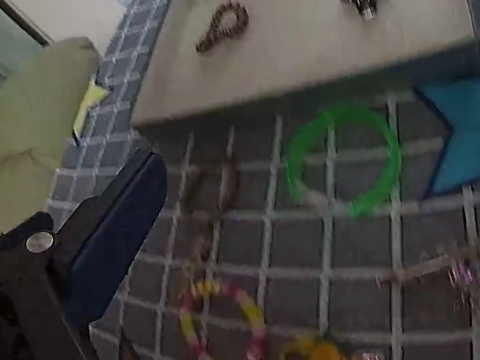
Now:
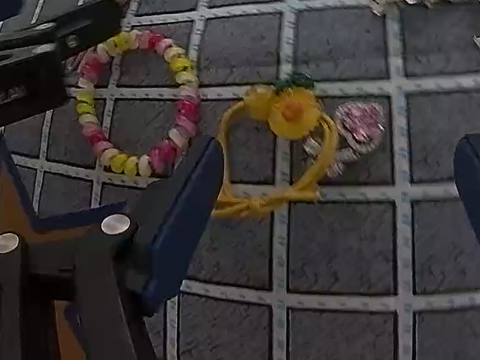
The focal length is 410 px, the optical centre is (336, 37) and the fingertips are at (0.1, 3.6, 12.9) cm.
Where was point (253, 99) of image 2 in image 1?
[301, 345]
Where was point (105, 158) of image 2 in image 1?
out of view
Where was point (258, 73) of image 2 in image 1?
[304, 321]
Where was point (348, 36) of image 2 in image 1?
[365, 300]
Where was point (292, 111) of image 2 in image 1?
[324, 357]
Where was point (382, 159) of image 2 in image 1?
out of view
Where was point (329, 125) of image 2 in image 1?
out of view
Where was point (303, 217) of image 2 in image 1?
out of view
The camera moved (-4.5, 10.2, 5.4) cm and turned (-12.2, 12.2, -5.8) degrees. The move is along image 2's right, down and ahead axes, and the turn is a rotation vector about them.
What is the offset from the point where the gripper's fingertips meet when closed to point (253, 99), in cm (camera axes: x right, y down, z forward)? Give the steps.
Same point in image 1: (301, 345)
Lens distortion: too large to triangulate
Depth ≈ 14.7 cm
Right of the camera = (x − centre x) × depth ÷ focal length = (253 − 336) × 14.7 ÷ 410 = -3.0 cm
Down from the camera = (y − centre y) × depth ÷ focal length = (99 − 37) × 14.7 ÷ 410 = 2.2 cm
From the fingertips = (right, down, depth) − fingertips = (-3.0, 2.2, 14.7) − (0.1, 3.6, 12.9) = (-3.1, -1.4, 1.8) cm
If I closed now, would that point be between the fingertips? no
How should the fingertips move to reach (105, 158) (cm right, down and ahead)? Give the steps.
Same point in image 1: out of view, so can't triangulate
Depth ≈ 14.6 cm
Right of the camera ≈ -9.7 cm
Down from the camera ≈ 5.0 cm
From the fingertips = (right, down, depth) − fingertips = (-9.7, 5.0, 14.6) − (0.1, 3.6, 12.9) = (-9.8, 1.4, 1.7) cm
If I closed now, would that point be between the fingertips? no
